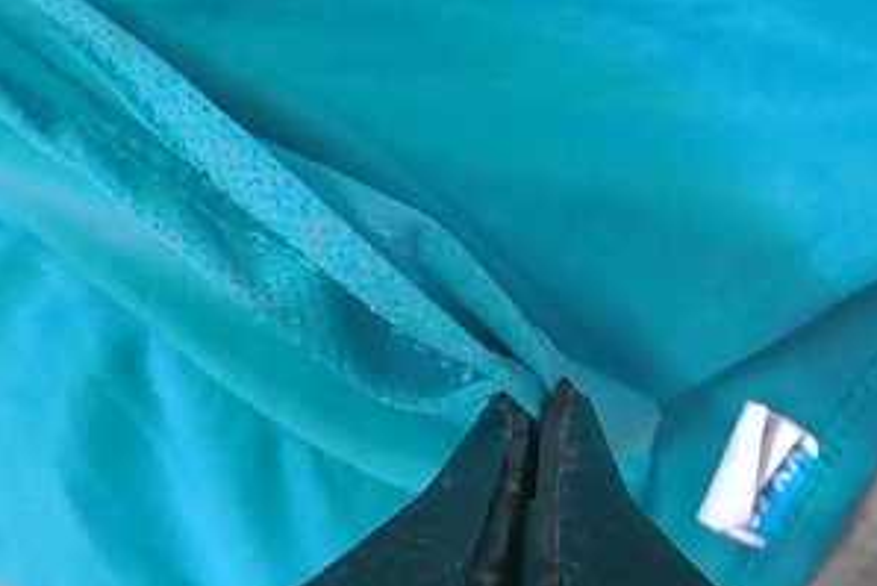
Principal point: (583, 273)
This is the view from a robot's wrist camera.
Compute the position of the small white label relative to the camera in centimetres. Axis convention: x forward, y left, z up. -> (22.2, -3.5, -3.8)
